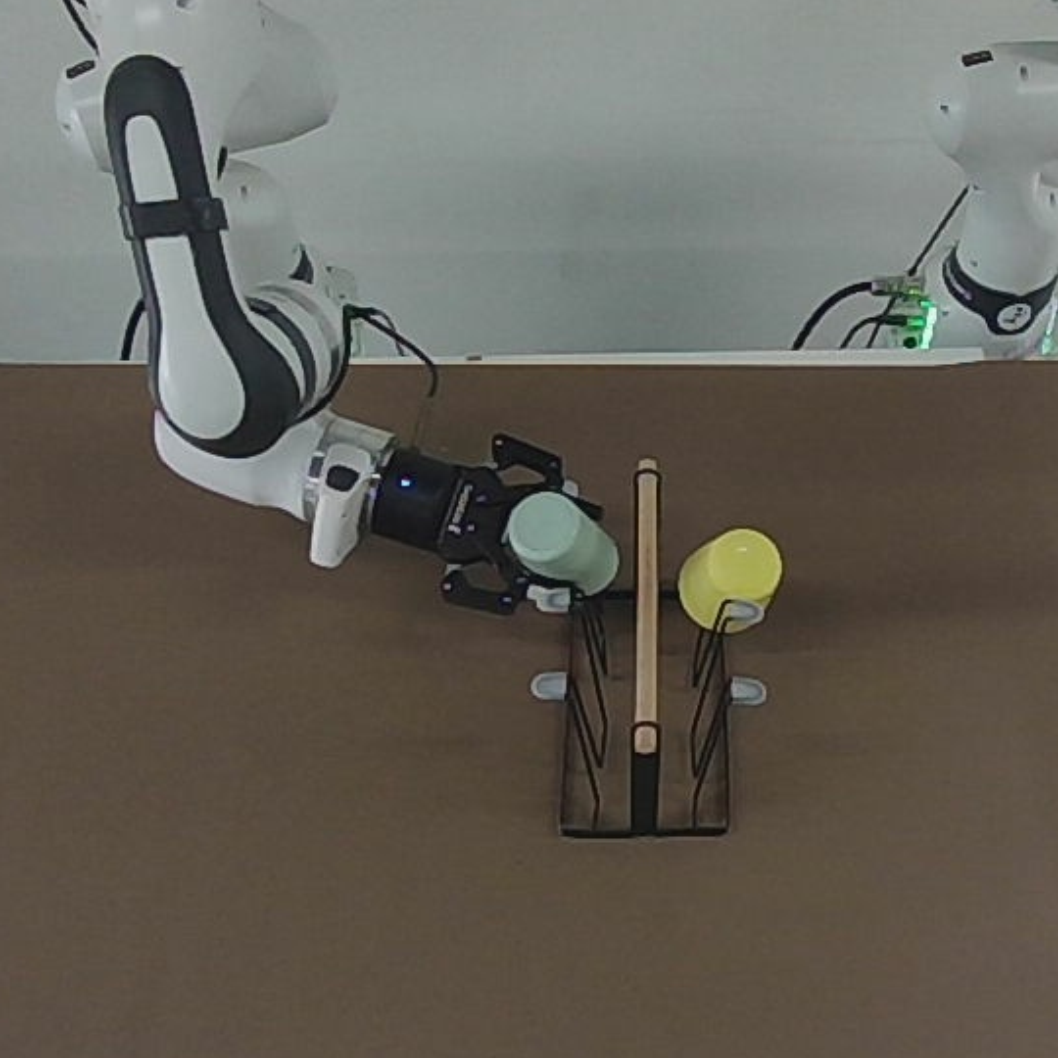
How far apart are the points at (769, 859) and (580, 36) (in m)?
1.180
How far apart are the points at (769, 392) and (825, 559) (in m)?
0.216
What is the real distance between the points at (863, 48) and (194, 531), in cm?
112.0
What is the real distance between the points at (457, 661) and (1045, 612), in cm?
52.2
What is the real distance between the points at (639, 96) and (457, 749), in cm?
108.9
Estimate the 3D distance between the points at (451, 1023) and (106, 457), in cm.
64.9
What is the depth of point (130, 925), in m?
0.894
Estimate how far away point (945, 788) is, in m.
0.972
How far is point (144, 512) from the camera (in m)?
1.118
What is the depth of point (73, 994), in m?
0.866
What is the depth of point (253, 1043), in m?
0.847
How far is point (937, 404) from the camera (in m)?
1.224
